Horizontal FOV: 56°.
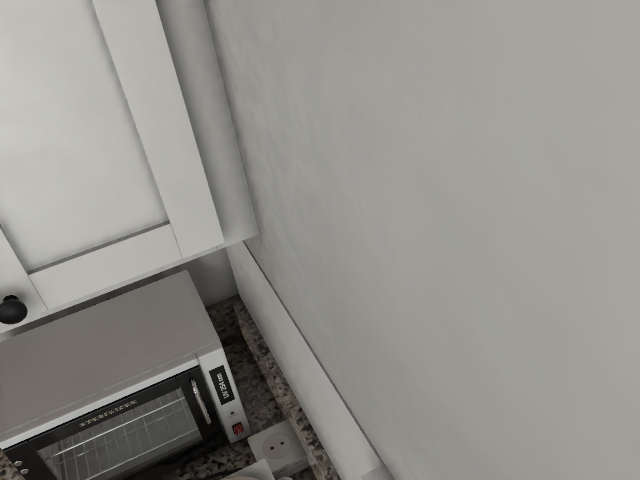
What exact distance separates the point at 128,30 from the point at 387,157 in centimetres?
35.8

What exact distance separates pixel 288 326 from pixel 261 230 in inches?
5.94

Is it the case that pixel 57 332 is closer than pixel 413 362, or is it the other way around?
pixel 413 362

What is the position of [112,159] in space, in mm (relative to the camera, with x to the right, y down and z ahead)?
(-224, -87, 654)

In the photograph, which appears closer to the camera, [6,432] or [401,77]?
[401,77]

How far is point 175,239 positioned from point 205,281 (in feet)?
1.587

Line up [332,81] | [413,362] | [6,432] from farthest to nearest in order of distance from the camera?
[6,432] → [413,362] → [332,81]

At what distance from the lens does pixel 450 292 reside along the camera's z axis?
1.113ft

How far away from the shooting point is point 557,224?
0.231 metres

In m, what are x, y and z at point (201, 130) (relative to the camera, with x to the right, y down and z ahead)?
(-0.136, -0.125, 0.695)

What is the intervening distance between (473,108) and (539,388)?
13.6cm

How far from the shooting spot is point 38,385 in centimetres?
93.4

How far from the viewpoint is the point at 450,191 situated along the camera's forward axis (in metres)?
0.298

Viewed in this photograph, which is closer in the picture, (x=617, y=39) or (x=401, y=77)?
(x=617, y=39)

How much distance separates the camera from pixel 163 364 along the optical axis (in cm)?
93.6

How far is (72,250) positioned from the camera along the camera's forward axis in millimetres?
692

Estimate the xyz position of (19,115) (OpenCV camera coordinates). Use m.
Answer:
(-0.292, -0.121, 0.590)

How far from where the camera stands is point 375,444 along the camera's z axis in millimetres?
642

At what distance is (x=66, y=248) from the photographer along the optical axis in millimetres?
687

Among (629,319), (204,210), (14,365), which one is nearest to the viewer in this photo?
(629,319)

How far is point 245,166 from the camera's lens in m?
0.736

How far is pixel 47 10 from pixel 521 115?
1.596ft

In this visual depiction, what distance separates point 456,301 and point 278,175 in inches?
12.07
